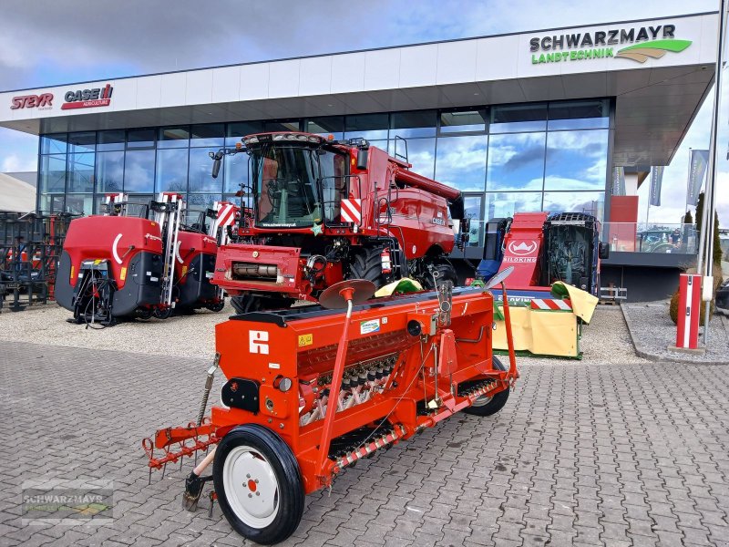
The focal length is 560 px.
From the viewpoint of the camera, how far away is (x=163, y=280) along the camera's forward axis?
35.8ft

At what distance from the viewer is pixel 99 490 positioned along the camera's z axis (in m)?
3.62

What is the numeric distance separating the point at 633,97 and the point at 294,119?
38.4 feet

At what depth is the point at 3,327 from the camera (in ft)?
34.6

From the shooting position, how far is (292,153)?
8969 mm

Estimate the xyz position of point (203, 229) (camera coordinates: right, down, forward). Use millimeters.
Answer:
(-3990, -1096, 13852)

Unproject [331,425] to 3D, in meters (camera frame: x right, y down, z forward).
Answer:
(-0.18, 0.81, 2.99)

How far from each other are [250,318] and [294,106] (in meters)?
17.8

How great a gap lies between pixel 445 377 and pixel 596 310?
11277 millimetres

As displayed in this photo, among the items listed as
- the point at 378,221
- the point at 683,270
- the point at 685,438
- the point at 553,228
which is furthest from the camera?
the point at 683,270

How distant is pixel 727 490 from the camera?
12.4 ft

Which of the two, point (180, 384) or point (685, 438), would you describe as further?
point (180, 384)

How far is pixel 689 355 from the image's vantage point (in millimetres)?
8500

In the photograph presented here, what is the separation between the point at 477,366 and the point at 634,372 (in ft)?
12.2

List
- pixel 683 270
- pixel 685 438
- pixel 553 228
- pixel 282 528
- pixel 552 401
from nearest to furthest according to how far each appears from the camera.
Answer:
1. pixel 282 528
2. pixel 685 438
3. pixel 552 401
4. pixel 553 228
5. pixel 683 270

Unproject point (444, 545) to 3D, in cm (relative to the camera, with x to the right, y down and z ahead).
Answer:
(43, 146, 299)

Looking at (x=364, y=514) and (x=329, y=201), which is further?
(x=329, y=201)

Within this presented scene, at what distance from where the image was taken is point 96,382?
21.2ft

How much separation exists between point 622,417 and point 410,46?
14.4 metres

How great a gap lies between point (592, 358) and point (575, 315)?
0.88m

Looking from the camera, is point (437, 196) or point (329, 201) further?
point (437, 196)

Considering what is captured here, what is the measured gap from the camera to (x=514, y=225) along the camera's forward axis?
11.8 m

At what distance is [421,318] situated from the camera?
3.74 m
